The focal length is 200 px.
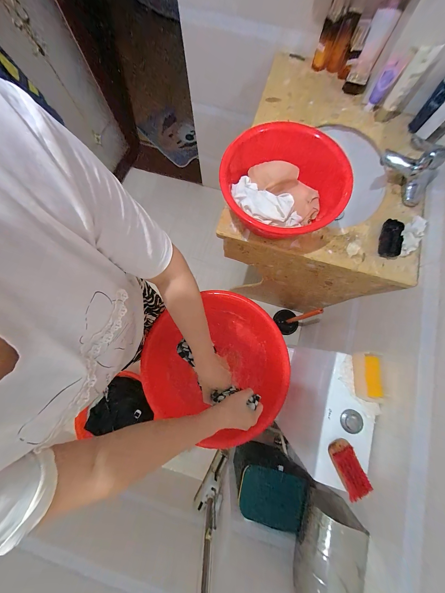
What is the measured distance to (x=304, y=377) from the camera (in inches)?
31.20

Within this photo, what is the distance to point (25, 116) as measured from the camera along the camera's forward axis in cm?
14.3

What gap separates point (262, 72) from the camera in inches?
31.17

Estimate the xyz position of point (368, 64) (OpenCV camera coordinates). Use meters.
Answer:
(0.455, -0.718, 0.618)

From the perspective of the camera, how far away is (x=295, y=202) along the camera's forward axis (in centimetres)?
57.5

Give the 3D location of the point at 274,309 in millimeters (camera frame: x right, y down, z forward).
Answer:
(359, 87, 1354)

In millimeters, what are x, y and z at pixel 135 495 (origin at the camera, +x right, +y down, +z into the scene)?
(-424, 976, 981)

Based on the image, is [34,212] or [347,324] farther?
[347,324]

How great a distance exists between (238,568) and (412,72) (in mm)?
1515

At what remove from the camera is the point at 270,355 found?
777mm

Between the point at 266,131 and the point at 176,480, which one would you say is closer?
the point at 266,131

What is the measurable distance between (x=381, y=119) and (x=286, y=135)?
0.391 m

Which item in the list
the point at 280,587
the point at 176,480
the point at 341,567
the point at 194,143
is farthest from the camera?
the point at 194,143

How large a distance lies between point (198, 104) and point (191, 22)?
29.3cm

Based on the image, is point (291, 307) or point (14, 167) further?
point (291, 307)

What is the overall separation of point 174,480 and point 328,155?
5.217 feet

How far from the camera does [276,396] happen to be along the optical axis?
0.716 meters

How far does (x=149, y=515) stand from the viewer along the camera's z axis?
90.1cm

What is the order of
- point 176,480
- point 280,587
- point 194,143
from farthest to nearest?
point 194,143, point 176,480, point 280,587

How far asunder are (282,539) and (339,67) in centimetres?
155.0

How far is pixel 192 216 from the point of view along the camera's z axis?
1.518 meters

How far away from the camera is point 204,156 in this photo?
135.5cm

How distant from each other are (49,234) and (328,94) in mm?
989
